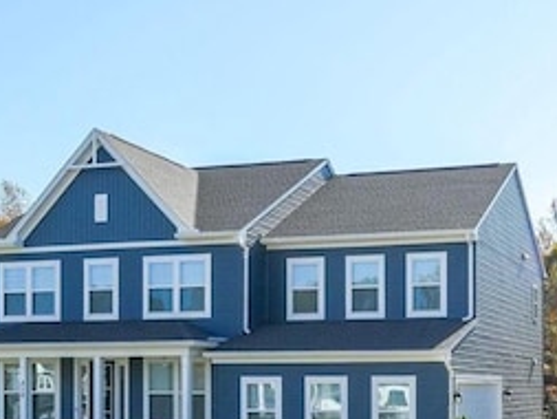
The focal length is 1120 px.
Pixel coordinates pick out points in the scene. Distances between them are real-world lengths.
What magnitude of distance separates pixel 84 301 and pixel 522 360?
12.2 metres

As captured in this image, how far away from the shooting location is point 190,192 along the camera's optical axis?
3156cm

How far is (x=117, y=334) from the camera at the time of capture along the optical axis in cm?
2773

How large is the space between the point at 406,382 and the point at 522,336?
25.4 feet

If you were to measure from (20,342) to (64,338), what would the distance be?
112 centimetres

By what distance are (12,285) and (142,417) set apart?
5661 millimetres

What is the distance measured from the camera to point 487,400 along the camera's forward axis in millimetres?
27706

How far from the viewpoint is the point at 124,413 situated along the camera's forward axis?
28689 millimetres

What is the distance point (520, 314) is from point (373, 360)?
7749mm

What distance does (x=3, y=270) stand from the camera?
31.2 m

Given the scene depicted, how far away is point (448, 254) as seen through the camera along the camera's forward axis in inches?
1056

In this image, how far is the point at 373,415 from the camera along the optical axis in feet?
82.8

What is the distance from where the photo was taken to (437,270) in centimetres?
2696

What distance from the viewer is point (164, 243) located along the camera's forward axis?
29.0 m

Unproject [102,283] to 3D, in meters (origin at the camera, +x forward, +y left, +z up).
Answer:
(29.87, 4.62, -1.96)

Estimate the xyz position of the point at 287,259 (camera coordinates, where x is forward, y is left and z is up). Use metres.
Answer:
(28.85, -0.24, -1.29)

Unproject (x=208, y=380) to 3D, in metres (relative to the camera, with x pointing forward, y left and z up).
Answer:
(27.51, 1.72, -4.20)

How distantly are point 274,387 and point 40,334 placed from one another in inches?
261
